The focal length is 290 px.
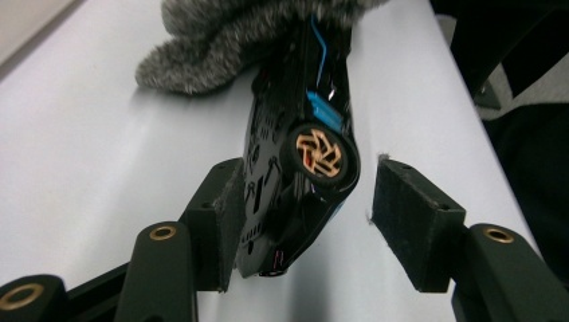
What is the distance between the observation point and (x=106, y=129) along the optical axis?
0.542 ft

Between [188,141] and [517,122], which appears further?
[517,122]

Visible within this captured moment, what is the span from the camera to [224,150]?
168 millimetres

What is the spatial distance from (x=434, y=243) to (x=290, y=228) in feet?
0.118

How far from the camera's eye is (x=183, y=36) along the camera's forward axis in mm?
164

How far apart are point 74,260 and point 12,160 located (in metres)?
0.068

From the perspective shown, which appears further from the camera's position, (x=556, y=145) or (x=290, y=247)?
(x=556, y=145)

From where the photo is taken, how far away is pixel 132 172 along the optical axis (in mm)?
153

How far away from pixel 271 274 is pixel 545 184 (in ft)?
0.939

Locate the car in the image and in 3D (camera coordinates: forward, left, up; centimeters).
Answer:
(295,167), at (7.6, -0.3, -0.2)

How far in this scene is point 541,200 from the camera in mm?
248

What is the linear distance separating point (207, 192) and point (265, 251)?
0.089 feet

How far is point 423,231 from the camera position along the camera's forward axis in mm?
73

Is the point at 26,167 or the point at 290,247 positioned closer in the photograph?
the point at 290,247

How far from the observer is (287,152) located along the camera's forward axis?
0.257ft

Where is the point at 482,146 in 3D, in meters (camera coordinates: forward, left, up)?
(0.197, -0.134, 0.010)

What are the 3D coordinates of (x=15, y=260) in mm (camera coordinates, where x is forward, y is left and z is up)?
(123, 114, -42)

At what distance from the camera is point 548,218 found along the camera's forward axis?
0.772ft
